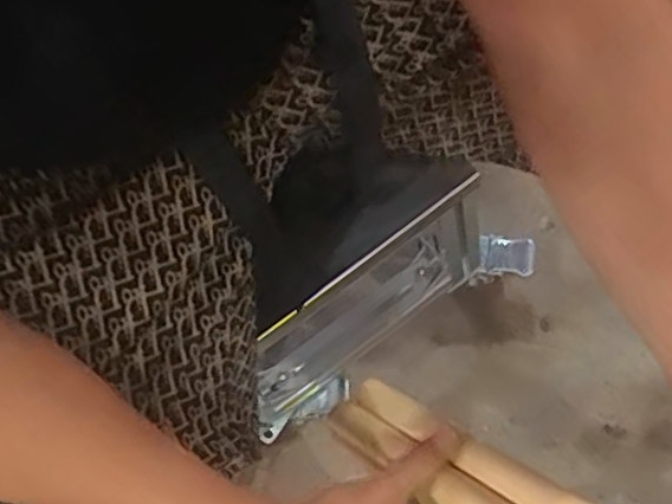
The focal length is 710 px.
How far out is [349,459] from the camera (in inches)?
33.76

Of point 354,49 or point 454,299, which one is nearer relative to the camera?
point 354,49

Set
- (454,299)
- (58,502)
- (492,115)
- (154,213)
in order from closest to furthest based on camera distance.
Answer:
(58,502)
(154,213)
(492,115)
(454,299)

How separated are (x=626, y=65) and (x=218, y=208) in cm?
26.2

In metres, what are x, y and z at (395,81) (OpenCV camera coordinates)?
(0.042, -0.109, 0.471)

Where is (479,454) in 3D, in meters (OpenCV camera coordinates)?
(0.098, 0.137, 0.460)

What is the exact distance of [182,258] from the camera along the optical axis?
44.8cm

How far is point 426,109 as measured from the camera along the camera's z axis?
0.513 meters

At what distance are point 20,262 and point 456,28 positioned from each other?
28.7 cm

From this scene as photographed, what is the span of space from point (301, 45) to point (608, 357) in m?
0.567

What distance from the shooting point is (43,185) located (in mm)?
451

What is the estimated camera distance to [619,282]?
1.016ft

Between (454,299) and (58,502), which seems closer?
(58,502)

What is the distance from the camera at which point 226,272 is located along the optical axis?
468 millimetres

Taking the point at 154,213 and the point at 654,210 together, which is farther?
the point at 154,213

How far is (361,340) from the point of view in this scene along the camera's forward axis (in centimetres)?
75.2

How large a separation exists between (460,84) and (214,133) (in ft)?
0.541

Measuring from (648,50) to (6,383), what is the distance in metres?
0.325

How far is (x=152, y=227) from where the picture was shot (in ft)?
1.476

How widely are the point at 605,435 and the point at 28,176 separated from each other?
65.2cm

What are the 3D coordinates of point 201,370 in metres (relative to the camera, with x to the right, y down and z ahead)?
(-0.082, 0.078, 0.474)

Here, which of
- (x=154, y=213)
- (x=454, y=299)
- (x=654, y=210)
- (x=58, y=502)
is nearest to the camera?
(x=654, y=210)

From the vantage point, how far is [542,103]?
293 mm
